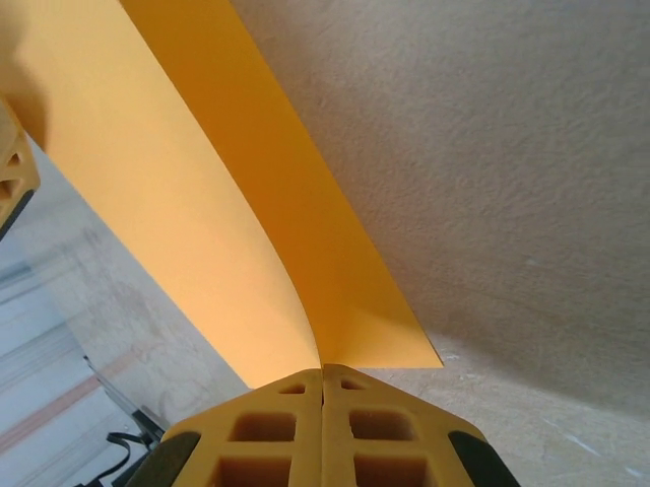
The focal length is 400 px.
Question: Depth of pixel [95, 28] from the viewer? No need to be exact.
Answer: Approx. 4 inches.

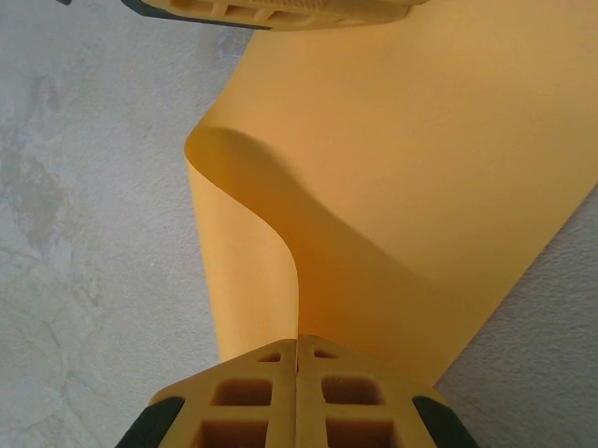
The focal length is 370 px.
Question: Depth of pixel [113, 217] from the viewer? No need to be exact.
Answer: Approx. 6 inches.

